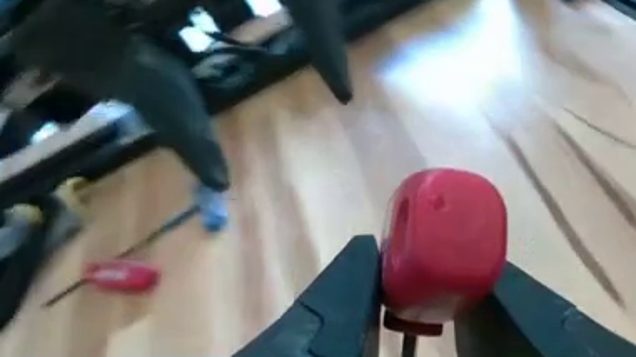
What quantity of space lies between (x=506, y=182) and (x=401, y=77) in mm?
168

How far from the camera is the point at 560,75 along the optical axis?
379 millimetres

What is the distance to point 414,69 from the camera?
18.38 inches

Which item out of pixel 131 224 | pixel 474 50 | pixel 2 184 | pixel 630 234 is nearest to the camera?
pixel 630 234

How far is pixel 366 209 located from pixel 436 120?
0.299ft

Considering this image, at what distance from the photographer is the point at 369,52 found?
521mm

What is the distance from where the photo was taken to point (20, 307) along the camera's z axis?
489 mm

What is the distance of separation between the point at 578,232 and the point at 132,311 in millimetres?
318

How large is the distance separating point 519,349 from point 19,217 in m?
0.581

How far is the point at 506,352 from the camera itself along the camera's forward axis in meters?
0.068

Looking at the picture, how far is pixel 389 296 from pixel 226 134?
466mm

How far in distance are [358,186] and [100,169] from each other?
1.064ft

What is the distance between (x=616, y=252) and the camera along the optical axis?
0.884 ft

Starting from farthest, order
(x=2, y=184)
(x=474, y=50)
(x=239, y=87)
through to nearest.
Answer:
(x=2, y=184) > (x=239, y=87) > (x=474, y=50)

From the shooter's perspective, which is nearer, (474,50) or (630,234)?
(630,234)

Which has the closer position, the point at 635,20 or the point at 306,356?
the point at 306,356

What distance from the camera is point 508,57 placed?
0.419 meters

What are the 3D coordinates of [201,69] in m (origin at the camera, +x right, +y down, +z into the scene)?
(-0.125, -0.118, 0.591)

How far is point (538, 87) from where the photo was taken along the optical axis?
1.249 feet

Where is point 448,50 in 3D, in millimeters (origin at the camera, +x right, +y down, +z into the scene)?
(114, -112, 464)

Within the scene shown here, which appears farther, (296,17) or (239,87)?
(239,87)

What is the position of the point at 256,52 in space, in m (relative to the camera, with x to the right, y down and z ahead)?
(-0.064, -0.133, 0.572)

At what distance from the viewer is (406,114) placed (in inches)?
16.89
